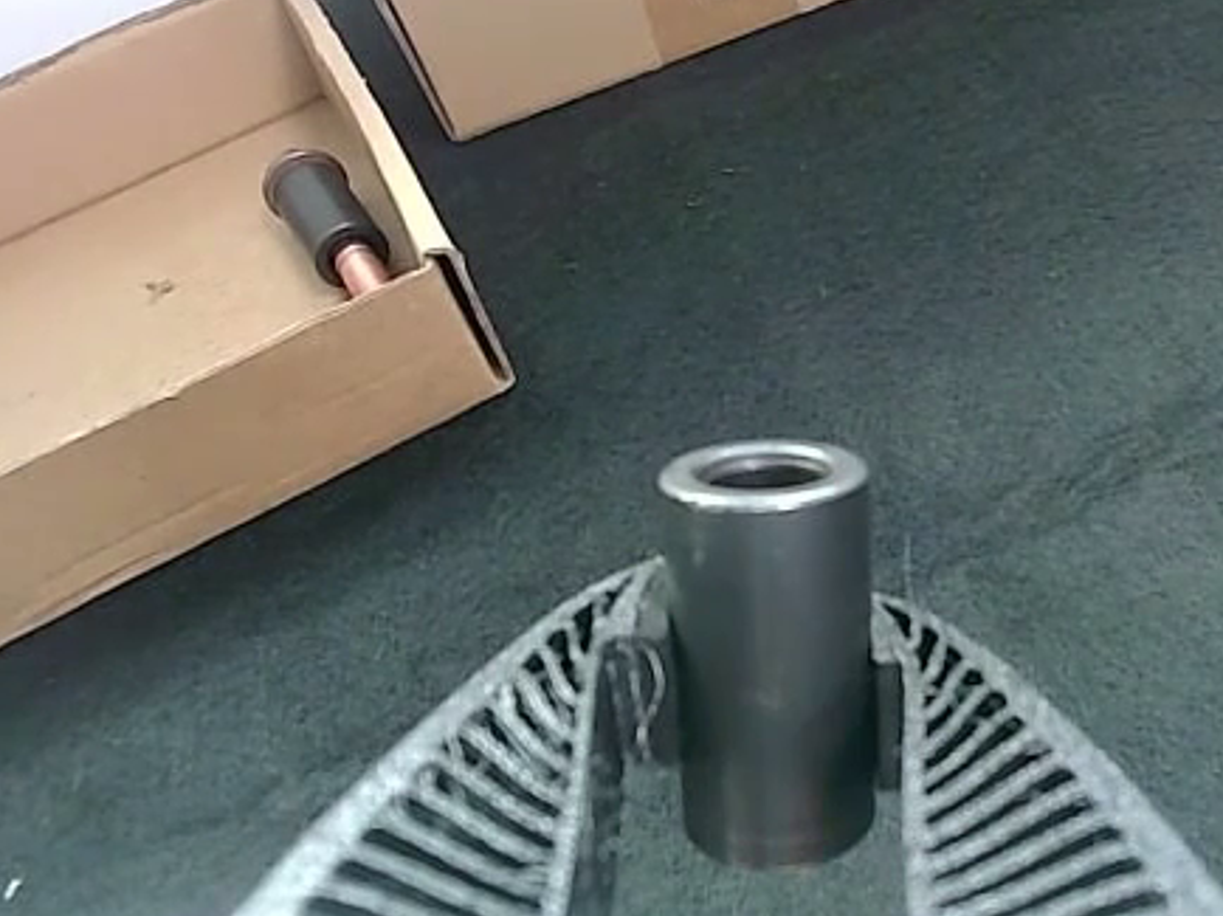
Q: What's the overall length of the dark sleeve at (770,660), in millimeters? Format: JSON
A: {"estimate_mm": 41}
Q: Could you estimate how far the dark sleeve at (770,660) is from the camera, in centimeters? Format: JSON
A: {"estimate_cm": 11.9}
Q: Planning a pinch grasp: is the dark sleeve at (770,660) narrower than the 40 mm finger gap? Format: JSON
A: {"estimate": true}
